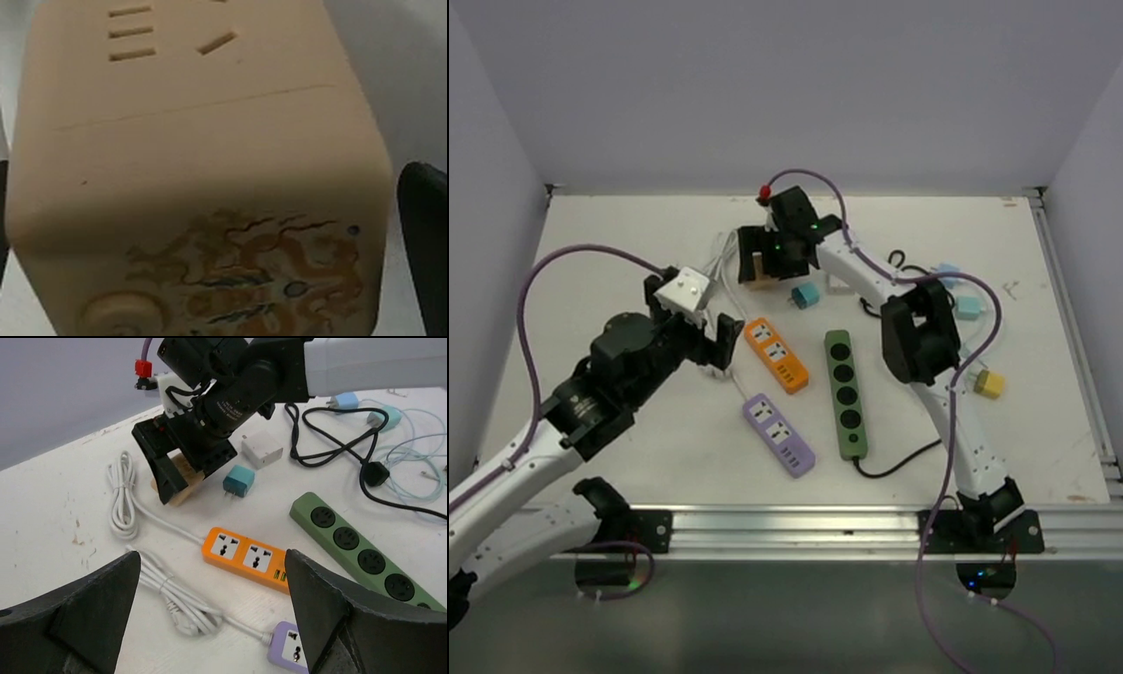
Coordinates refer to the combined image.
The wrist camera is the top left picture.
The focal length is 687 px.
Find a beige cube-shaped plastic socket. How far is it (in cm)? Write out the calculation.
Location: (188, 114)
Endpoints: (6, 223), (375, 125)
Size in pixels = √((375 - 6)² + (223 - 125)²) = 382 px
Physical size ≈ 5.7 cm
Depth = focal length · physical size / size in pixels = 687 · 5.7 / 382 = 10.3 cm
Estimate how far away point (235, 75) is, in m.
0.115
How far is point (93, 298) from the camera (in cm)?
10.8
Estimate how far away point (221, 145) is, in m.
0.103
